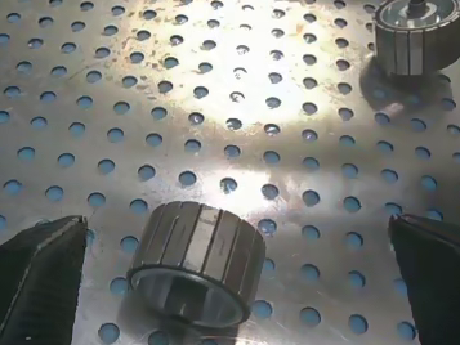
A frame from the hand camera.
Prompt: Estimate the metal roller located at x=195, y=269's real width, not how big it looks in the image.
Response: 3.3 centimetres or so.

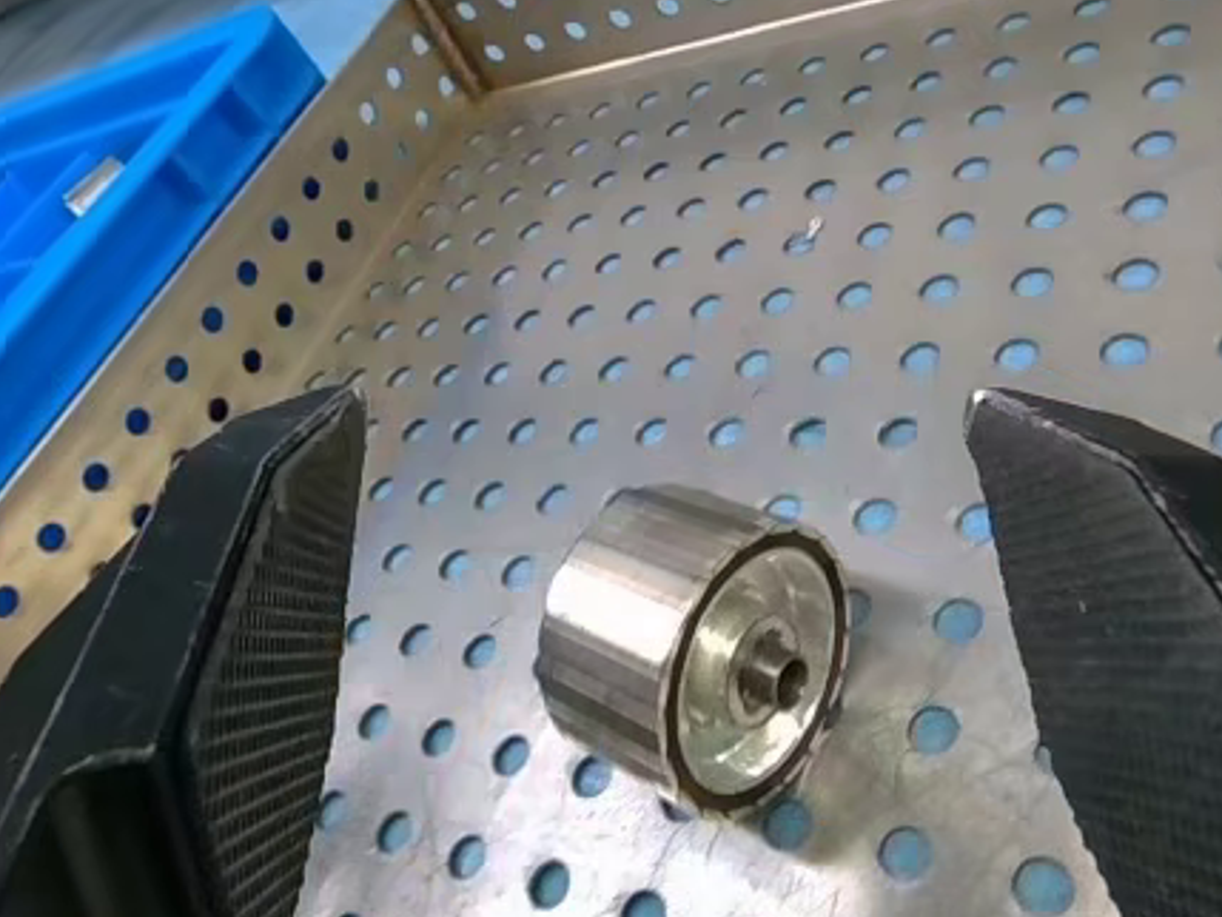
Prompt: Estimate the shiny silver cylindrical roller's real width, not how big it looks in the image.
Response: 3.9 centimetres or so.

